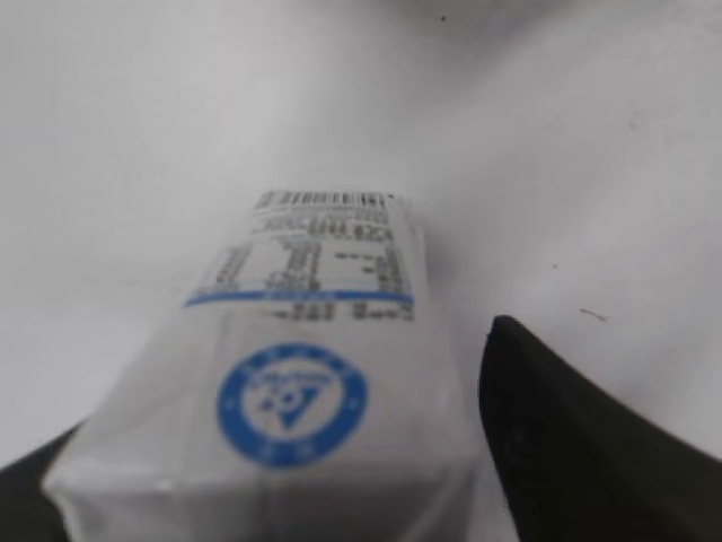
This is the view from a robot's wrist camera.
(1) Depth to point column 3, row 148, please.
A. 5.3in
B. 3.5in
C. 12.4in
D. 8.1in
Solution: A
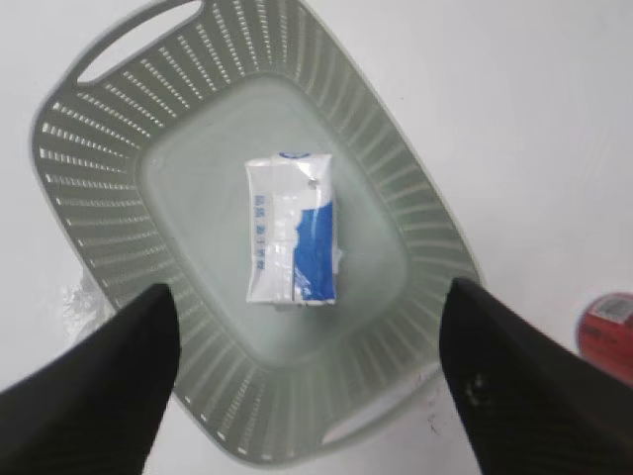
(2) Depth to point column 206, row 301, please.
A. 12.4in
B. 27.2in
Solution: A
